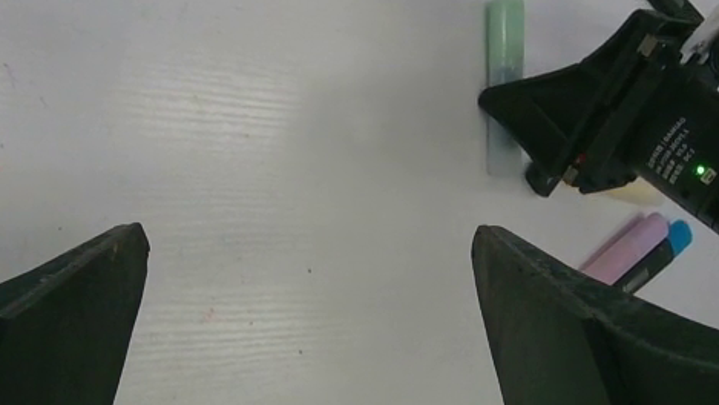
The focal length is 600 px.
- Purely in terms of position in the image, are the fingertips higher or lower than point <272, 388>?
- higher
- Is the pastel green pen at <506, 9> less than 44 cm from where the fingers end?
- yes
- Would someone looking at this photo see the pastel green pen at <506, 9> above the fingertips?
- yes
